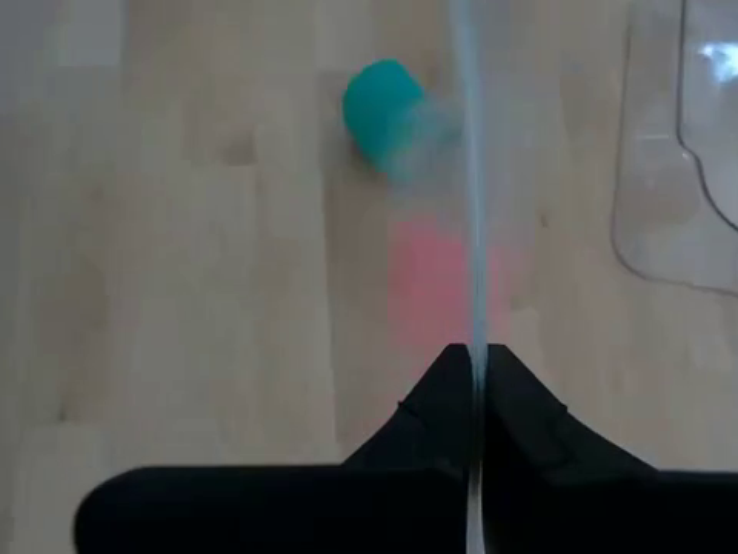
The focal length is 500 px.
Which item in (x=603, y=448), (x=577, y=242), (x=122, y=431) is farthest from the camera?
(x=577, y=242)

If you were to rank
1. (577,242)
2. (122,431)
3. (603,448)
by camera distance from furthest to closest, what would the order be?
(577,242)
(122,431)
(603,448)

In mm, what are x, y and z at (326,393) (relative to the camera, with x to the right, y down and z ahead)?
(-24, 68, 296)

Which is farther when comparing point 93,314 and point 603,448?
point 93,314

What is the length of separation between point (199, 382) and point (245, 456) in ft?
0.164

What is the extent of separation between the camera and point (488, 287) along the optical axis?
314 millimetres

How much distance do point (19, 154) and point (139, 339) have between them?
5.61 inches

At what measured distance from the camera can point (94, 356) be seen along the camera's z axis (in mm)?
299

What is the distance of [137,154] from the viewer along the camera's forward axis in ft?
1.085

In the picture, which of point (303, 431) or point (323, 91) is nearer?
point (303, 431)

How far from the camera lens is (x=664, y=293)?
31.5 centimetres

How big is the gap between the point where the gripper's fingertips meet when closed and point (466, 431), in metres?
0.039

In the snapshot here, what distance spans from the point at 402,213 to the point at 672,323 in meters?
0.193

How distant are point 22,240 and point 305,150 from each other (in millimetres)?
177

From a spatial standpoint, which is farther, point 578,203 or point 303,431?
point 578,203

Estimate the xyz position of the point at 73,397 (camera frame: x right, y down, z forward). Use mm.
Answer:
(-165, 68, 294)

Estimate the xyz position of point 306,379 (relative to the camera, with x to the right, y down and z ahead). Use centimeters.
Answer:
(-3.6, 6.0, 29.8)

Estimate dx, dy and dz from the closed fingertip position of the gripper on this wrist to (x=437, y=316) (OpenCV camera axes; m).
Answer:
(0.022, 0.005, 0.201)

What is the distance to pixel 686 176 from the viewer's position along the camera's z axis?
337mm

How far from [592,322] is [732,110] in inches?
8.18

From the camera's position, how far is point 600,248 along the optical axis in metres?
0.322

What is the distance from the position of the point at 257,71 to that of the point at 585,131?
23.2 centimetres

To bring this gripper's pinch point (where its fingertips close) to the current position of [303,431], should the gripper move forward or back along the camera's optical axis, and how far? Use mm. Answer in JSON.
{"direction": "forward", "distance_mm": 183}

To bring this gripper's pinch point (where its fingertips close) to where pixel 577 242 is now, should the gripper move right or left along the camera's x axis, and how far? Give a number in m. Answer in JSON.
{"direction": "right", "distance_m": 0.119}

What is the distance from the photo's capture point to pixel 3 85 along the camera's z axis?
340 millimetres

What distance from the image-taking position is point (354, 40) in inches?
13.99

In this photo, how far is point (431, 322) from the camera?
0.308 metres
